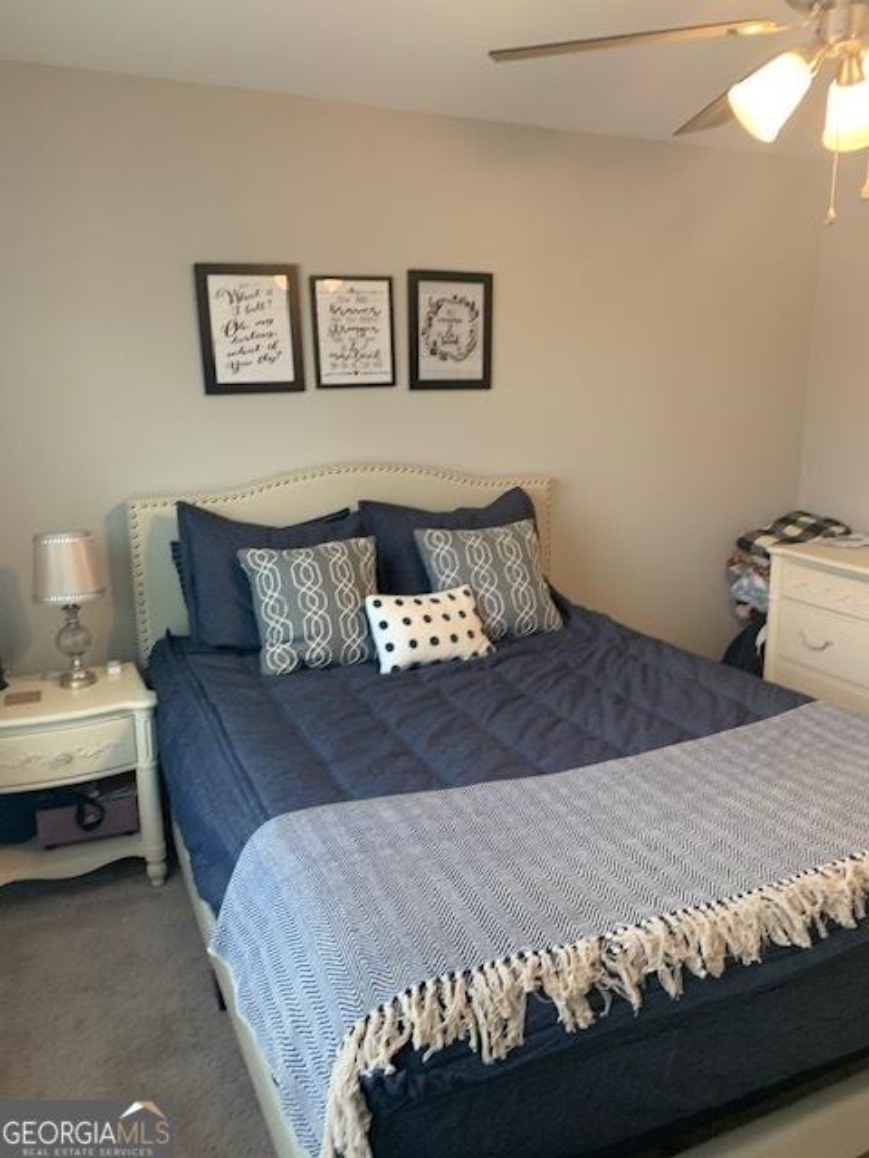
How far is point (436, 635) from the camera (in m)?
2.443
